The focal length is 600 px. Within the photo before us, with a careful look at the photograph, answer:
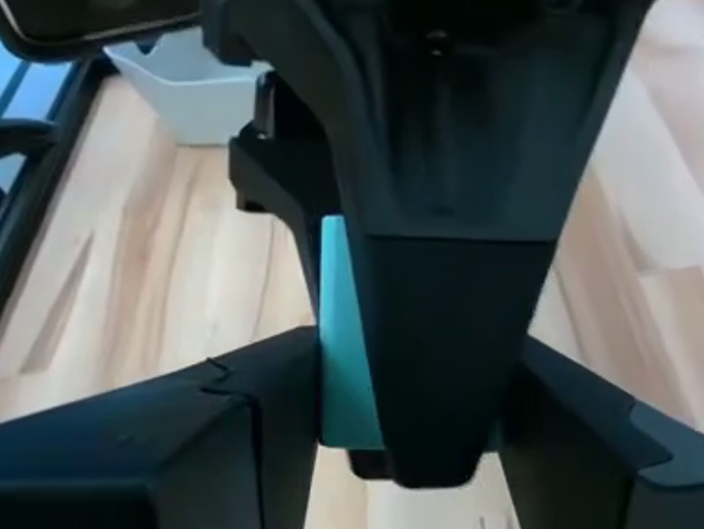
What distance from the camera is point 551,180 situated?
0.08 m

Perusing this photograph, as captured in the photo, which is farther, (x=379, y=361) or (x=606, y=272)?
(x=606, y=272)

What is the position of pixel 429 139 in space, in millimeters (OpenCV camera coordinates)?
(10, -17, 80)

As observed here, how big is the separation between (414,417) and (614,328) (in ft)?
0.69

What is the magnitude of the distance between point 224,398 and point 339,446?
0.04m

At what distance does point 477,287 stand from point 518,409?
0.064 ft

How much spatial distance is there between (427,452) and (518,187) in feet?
0.13

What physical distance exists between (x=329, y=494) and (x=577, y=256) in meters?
0.16

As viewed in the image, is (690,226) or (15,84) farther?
(15,84)

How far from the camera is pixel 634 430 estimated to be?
6.8 centimetres

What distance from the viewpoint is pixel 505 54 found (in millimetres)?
80

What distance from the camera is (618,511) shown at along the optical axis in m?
0.06

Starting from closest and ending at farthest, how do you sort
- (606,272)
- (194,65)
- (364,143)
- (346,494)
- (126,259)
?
(364,143)
(346,494)
(606,272)
(126,259)
(194,65)

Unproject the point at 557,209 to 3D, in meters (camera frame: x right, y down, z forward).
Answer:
(0.029, -0.008, 0.083)

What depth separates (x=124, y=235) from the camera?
15.13 inches

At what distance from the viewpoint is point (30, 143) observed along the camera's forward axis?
1.426 feet

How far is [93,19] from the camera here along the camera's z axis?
129mm

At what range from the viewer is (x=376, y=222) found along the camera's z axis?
8.0cm

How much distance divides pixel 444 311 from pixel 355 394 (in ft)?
0.07

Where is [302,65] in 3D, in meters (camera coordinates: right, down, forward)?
(-0.007, -0.029, 0.086)

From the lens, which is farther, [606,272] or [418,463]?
[606,272]

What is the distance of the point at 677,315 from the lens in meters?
0.26

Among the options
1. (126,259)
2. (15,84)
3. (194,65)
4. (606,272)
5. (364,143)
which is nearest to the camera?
(364,143)
